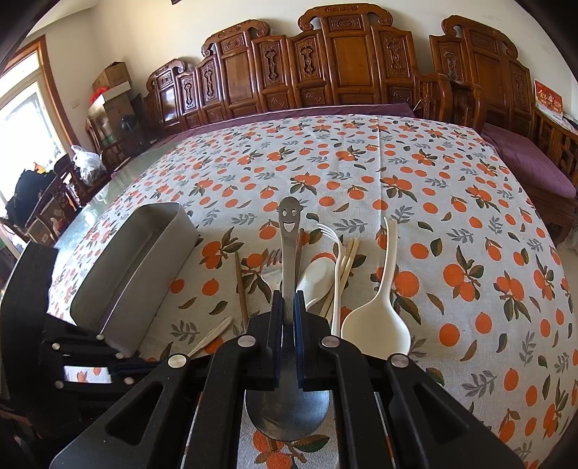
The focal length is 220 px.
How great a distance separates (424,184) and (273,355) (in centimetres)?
30.8

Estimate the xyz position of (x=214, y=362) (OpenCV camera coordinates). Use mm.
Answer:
(-25, 40, 65)

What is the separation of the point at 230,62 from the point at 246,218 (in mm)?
1391

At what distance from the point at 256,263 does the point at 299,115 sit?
98.0cm

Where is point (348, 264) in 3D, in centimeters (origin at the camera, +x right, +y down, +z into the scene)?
(5.7, 2.0, 20.6)

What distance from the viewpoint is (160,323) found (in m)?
0.21

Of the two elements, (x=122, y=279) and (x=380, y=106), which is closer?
(x=122, y=279)

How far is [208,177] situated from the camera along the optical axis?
0.42 meters

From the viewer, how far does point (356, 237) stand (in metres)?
0.23

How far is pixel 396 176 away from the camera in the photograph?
0.29 m

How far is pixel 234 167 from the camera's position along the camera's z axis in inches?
16.52

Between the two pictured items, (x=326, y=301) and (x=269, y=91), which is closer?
(x=326, y=301)

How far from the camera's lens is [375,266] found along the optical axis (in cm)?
20.3

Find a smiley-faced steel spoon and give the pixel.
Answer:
(288, 253)

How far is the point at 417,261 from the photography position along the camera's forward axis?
0.638 ft

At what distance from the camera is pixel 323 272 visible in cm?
19.5

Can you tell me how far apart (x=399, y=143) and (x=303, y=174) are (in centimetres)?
21.7

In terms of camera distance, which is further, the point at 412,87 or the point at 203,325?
the point at 412,87
